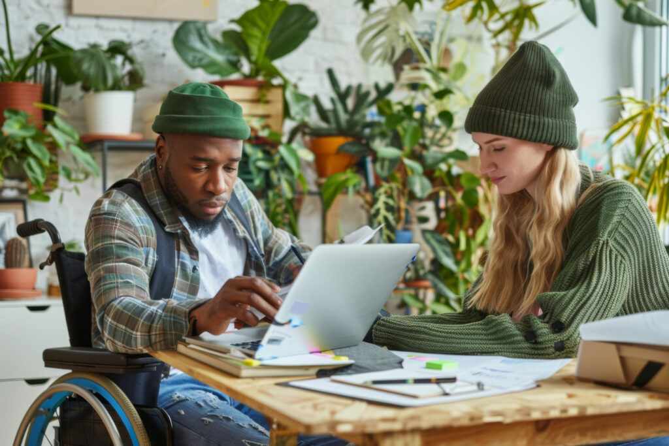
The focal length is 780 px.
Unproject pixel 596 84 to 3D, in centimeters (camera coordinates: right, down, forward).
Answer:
(150, -79, 445)

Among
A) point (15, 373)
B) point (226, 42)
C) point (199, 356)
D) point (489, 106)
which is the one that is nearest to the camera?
point (199, 356)

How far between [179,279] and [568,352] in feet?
3.02

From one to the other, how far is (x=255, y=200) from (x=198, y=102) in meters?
0.47

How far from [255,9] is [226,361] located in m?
2.64

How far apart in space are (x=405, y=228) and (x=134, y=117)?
1433 mm

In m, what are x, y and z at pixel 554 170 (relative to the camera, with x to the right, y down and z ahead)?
(0.48, -0.11, 1.68)

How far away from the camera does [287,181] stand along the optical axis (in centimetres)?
373

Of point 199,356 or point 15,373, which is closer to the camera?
point 199,356

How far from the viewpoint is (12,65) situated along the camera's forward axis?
3.43m

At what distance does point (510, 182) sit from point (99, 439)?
3.39 ft

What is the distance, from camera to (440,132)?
4.08 meters

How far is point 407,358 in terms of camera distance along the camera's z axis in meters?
1.33

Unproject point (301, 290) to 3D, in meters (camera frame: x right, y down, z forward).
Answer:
(-0.05, 0.10, 1.18)

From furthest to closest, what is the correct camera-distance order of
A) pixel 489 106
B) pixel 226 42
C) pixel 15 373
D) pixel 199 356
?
pixel 226 42, pixel 15 373, pixel 489 106, pixel 199 356

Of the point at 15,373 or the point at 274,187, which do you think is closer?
the point at 15,373

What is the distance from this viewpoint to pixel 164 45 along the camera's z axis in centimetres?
383

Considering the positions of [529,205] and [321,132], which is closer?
[529,205]

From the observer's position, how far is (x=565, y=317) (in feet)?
4.52

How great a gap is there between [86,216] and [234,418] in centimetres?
239

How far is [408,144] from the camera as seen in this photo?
371cm

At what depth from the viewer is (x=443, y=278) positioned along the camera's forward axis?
3.95 m

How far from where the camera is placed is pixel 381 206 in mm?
3791
